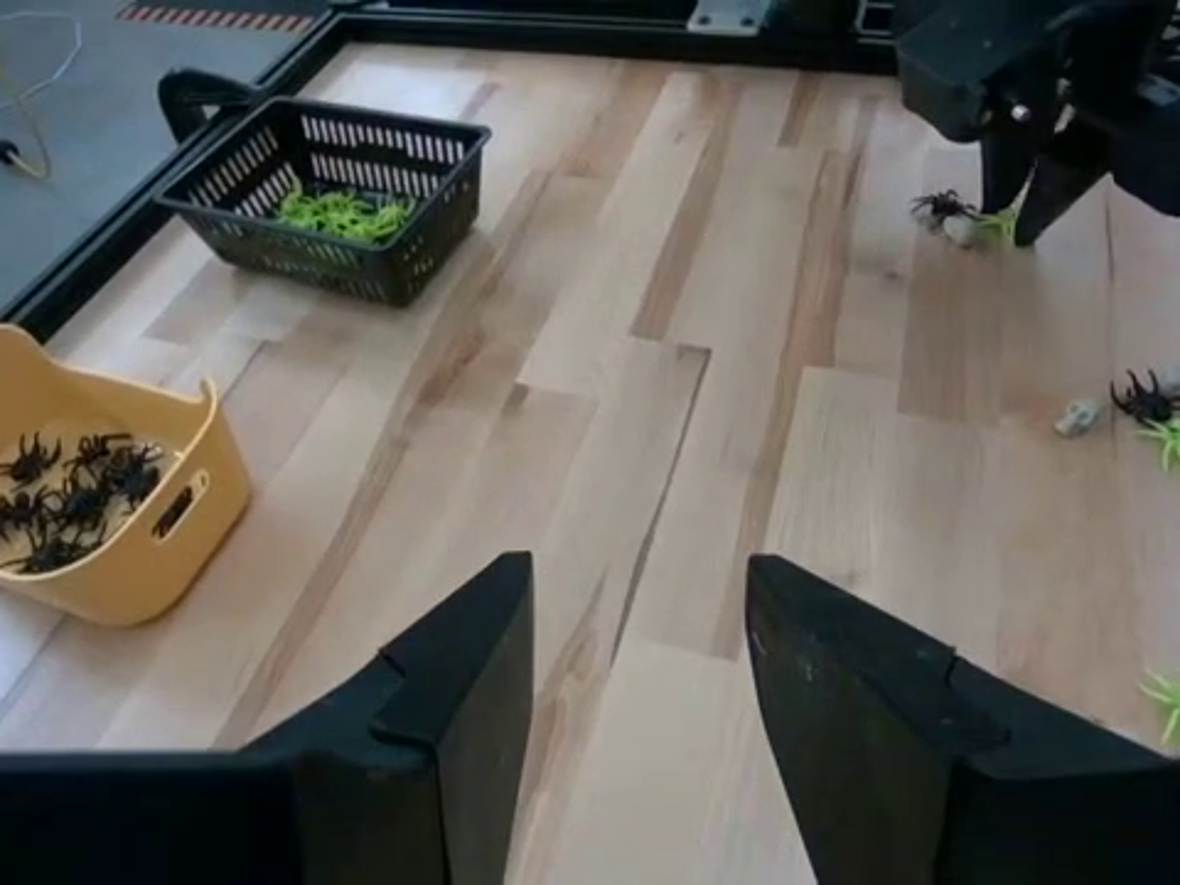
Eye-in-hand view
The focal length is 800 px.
the black basket width (real) ... 6.4 in.
